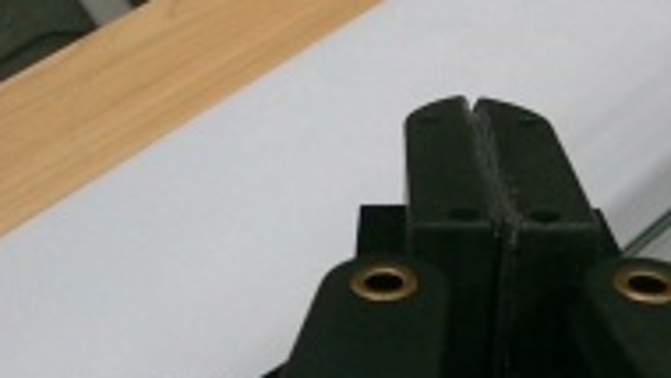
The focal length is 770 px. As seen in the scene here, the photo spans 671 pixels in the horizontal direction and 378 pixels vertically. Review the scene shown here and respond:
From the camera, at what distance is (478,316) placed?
0.087m

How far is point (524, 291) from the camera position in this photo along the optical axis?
0.274 feet

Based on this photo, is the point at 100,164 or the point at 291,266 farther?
the point at 100,164

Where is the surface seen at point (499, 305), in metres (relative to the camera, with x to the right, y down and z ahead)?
(0.019, 0.013, 0.087)

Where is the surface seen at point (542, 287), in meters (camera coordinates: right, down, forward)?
(0.023, 0.011, 0.083)

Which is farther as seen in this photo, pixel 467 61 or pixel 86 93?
pixel 86 93

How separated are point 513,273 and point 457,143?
26 millimetres

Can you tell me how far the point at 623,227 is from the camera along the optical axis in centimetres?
23.4

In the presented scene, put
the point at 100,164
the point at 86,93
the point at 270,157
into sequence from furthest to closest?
the point at 86,93 → the point at 100,164 → the point at 270,157

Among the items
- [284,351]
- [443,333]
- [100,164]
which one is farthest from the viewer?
[100,164]

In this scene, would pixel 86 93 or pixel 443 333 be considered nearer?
pixel 443 333

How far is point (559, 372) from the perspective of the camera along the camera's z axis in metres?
0.086

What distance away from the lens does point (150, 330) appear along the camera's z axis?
0.246 meters

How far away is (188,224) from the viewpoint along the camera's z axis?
26.6 cm

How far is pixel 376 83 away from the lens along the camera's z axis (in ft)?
0.941

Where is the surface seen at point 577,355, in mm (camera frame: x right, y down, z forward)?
(27, 19, 83)

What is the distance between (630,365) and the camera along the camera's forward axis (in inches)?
2.56

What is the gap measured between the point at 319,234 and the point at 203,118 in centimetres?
7.1

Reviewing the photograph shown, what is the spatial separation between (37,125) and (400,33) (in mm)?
158

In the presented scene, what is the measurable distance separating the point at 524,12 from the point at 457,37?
29 mm

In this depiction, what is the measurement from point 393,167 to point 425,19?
0.238 feet

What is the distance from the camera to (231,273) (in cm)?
25.2
